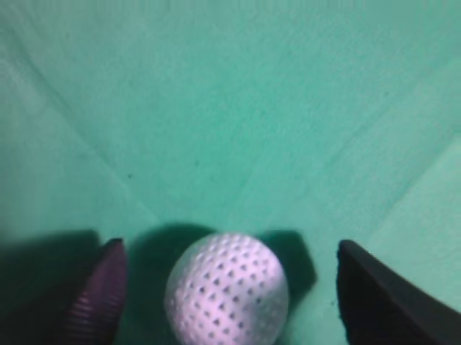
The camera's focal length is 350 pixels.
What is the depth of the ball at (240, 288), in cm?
11.9
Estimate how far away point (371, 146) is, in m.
0.159
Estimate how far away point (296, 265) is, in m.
0.150
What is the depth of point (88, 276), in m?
0.089
